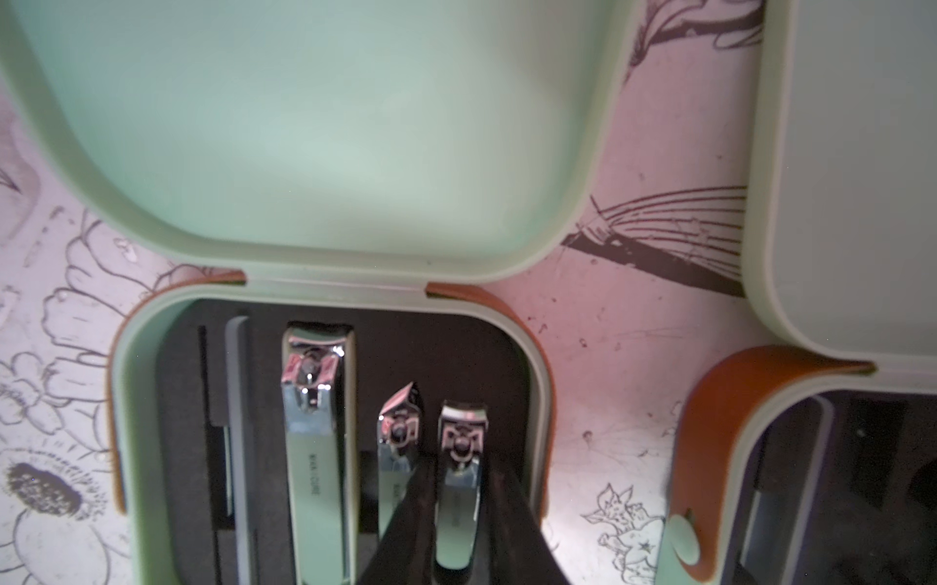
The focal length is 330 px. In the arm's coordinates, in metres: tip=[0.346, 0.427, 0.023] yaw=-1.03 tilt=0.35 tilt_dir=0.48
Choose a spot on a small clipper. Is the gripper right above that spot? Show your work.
Small clipper: at (459, 435)
Where the gripper would land: (463, 472)
Error right in the picture ≈ -0.002 m
Error up in the picture ≈ 0.014 m
Picture right, in the arm's axes = (cos(yaw), sin(yaw)) = (cos(-1.03), sin(-1.03)) = (0.515, -0.857)
Picture up, in the arm's axes = (-sin(yaw), cos(yaw)) = (0.857, 0.515)
Move = error right * picture right + error up * picture up = -0.002 * (0.515, -0.857) + 0.014 * (0.857, 0.515) = (0.011, 0.009) m
New position = tip + move = (0.346, 0.427) + (0.011, 0.009) = (0.357, 0.436) m
Distance to move = sqrt(0.011^2 + 0.009^2) = 0.014 m
Lined up (within 0.02 m)? 0.014 < 0.02, so yes
